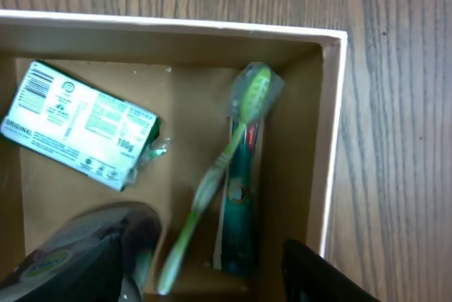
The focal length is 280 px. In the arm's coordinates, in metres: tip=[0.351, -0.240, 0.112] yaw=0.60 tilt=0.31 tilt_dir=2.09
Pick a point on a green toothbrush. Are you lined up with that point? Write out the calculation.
Green toothbrush: at (217, 172)
Where the gripper would land: (200, 168)
Gap right in the picture: about 0.012 m
Gap up in the picture: about 0.000 m
Picture right, in the arm's axes = (cos(yaw), sin(yaw)) = (cos(0.60), sin(0.60)) = (0.825, 0.565)
Picture up, in the arm's axes = (-sin(yaw), cos(yaw)) = (-0.565, 0.825)
Move = gap right * picture right + gap up * picture up = 0.012 * (0.825, 0.565) + 0.000 * (-0.565, 0.825) = (0.010, 0.007) m
Target = tip + move = (0.351, -0.240) + (0.010, 0.007) = (0.361, -0.233) m
Length of the move = sqrt(0.010^2 + 0.007^2) = 0.012 m
Lined up (within 0.02 m)? 0.012 < 0.02, so yes
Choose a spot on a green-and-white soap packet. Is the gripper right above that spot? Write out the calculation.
Green-and-white soap packet: at (77, 122)
Where the gripper would land: (200, 168)
Gap right in the picture: about -0.078 m
Gap up in the picture: about 0.036 m
Picture right, in the arm's axes = (cos(yaw), sin(yaw)) = (cos(0.60), sin(0.60)) = (0.825, 0.565)
Picture up, in the arm's axes = (-sin(yaw), cos(yaw)) = (-0.565, 0.825)
Move = gap right * picture right + gap up * picture up = -0.078 * (0.825, 0.565) + 0.036 * (-0.565, 0.825) = (-0.085, -0.014) m
Target = tip + move = (0.351, -0.240) + (-0.085, -0.014) = (0.266, -0.254) m
Length of the move = sqrt((-0.085)^2 + (-0.014)^2) = 0.086 m
Lined up (within 0.02 m)? 0.086 >= 0.02, so no
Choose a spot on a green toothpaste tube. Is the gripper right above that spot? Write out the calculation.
Green toothpaste tube: at (240, 211)
Where the gripper would land: (200, 168)
Gap right in the picture: about 0.029 m
Gap up in the picture: about -0.026 m
Picture right, in the arm's axes = (cos(yaw), sin(yaw)) = (cos(0.60), sin(0.60)) = (0.825, 0.565)
Picture up, in the arm's axes = (-sin(yaw), cos(yaw)) = (-0.565, 0.825)
Move = gap right * picture right + gap up * picture up = 0.029 * (0.825, 0.565) + (-0.026) * (-0.565, 0.825) = (0.039, -0.005) m
Target = tip + move = (0.351, -0.240) + (0.039, -0.005) = (0.390, -0.245) m
Length of the move = sqrt(0.039^2 + (-0.005)^2) = 0.039 m
Lined up (within 0.02 m)? 0.039 >= 0.02, so no
